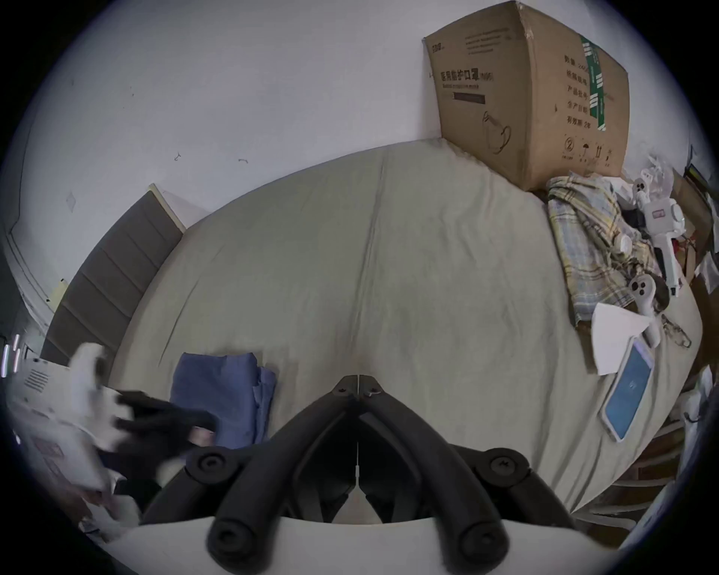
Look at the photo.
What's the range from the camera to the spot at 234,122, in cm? 64.2 cm.
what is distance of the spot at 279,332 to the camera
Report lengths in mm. 309 mm.
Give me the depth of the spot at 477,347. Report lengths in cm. 22.1 cm.
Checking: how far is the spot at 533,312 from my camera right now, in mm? 222 mm.
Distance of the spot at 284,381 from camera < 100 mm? No.
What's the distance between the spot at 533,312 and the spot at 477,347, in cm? 10.1 cm.
